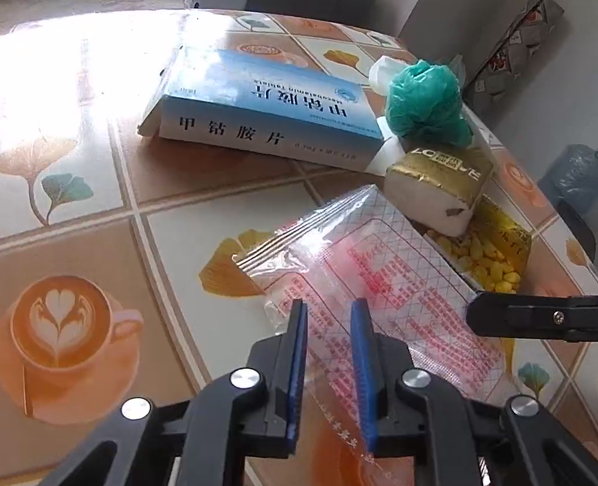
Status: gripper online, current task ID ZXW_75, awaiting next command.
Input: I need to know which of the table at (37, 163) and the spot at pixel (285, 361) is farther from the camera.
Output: The table at (37, 163)
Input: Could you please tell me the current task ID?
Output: ZXW_75
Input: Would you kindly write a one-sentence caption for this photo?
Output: A robot gripper reaches toward a clear plastic packet with red print on a patterned tabletop, near a blue and white box and other small items.
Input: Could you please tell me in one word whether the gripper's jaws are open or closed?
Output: Open
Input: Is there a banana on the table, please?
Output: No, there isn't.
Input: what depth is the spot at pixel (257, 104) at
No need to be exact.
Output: 0.18 meters
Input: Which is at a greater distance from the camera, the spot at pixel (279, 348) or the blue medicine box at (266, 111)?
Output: The blue medicine box at (266, 111)
